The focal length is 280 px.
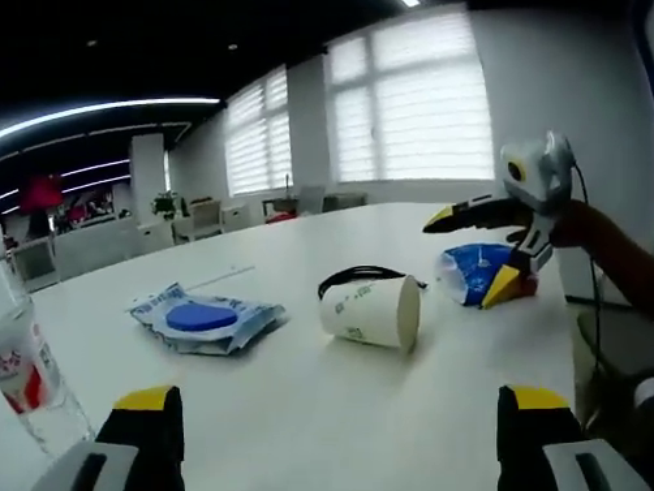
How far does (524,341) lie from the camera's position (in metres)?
0.21

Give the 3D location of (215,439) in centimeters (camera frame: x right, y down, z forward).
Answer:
(-8.1, 13.3, 14.6)

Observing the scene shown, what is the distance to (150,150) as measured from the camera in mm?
4936

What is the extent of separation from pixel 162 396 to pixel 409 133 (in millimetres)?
2695

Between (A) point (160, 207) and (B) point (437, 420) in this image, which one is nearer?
(B) point (437, 420)

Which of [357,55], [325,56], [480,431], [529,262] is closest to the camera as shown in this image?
[480,431]

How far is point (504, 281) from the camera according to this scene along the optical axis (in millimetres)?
212

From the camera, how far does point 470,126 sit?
6.437ft

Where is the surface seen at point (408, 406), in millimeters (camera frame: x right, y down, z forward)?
(57, 116, 169)

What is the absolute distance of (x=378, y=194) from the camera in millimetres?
2754

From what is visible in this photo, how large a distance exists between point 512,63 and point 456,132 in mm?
853

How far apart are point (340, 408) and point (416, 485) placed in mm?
85

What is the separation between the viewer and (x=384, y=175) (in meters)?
2.67

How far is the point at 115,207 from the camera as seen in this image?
4656 mm

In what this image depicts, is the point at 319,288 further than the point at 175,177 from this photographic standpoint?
No

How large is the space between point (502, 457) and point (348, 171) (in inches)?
120.30

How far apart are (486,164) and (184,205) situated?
3.50 m

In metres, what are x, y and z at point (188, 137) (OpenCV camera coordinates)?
(-3.364, -2.624, 5.712)

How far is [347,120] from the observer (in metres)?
2.84

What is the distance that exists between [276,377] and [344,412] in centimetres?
7.4

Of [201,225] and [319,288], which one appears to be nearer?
[319,288]

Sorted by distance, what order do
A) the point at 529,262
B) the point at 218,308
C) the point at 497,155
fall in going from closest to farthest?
the point at 529,262
the point at 218,308
the point at 497,155

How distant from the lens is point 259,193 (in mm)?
4198
